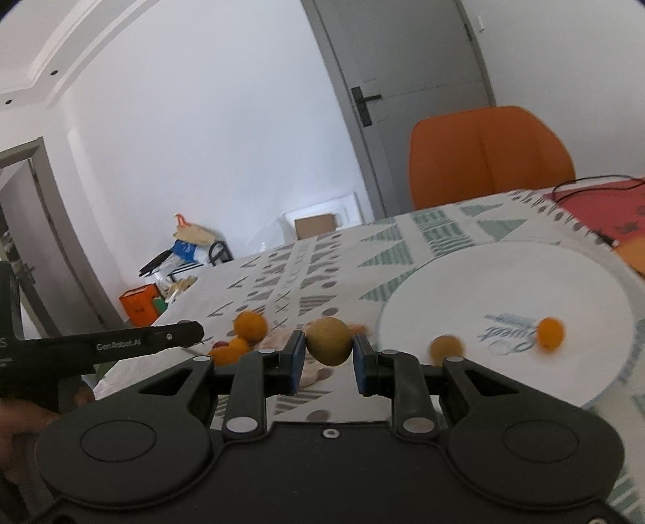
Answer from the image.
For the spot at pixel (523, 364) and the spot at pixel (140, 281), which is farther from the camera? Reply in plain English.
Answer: Between the spot at pixel (523, 364) and the spot at pixel (140, 281), the greater distance from the camera belongs to the spot at pixel (140, 281).
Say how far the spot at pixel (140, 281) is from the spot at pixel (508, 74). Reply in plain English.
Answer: The straight-line distance between the spot at pixel (140, 281) and the spot at pixel (508, 74) is 303.8 centimeters.
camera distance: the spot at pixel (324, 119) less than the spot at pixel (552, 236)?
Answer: Nope.
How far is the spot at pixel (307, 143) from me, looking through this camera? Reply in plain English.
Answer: The depth of the spot at pixel (307, 143) is 164.9 centimeters.
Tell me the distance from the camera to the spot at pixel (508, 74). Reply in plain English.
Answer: By my estimate, the spot at pixel (508, 74) is 107.5 centimeters from the camera.
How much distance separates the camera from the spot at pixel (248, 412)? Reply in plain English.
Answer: The depth at the spot at pixel (248, 412) is 6.1 centimeters.
